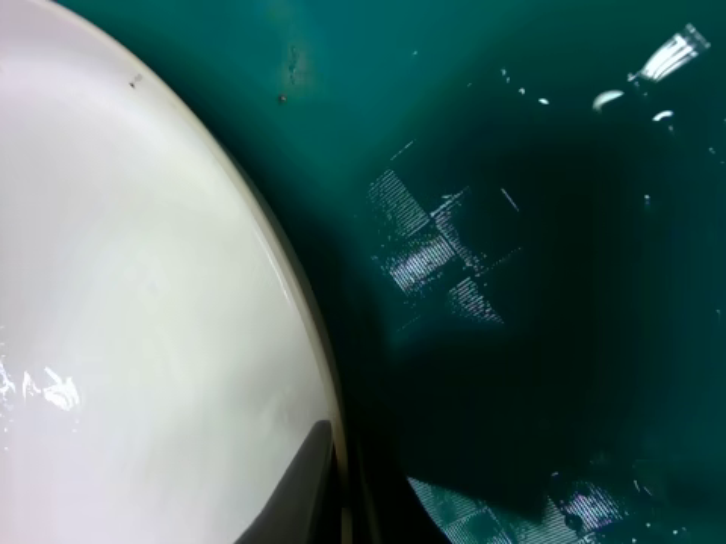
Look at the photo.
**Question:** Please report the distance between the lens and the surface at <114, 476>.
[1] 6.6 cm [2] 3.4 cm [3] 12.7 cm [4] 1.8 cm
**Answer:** 3

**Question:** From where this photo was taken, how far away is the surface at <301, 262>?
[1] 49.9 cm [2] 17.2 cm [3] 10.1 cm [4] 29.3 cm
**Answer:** 3

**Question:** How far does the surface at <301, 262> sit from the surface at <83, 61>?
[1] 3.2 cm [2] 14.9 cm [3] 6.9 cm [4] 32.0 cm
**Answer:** 3

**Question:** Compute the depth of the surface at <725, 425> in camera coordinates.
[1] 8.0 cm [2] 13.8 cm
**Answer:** 1

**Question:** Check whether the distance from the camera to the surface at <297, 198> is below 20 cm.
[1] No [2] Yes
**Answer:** 2

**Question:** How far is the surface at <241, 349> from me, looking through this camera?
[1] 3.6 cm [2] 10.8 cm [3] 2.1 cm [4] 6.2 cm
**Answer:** 2

